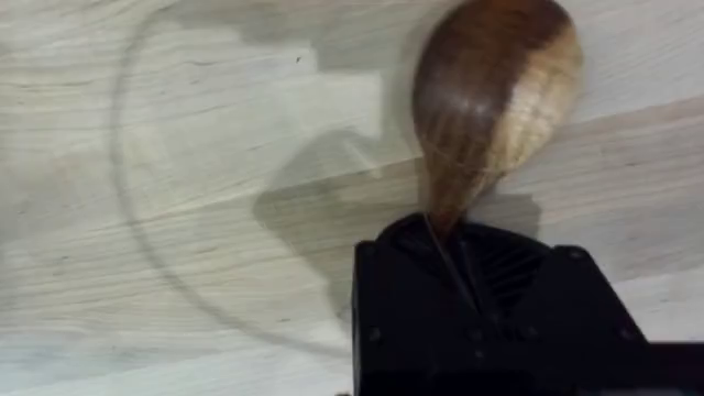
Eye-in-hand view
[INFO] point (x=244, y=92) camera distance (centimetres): 19.3
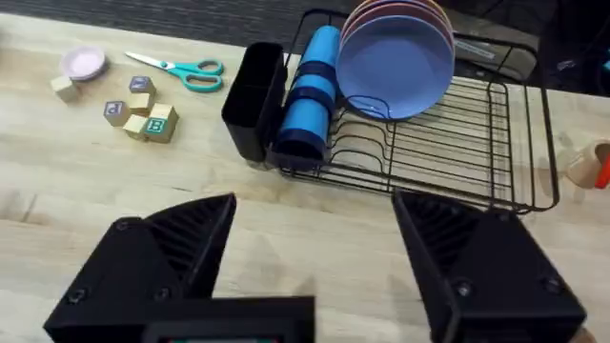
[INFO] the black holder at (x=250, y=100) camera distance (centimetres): 51.9
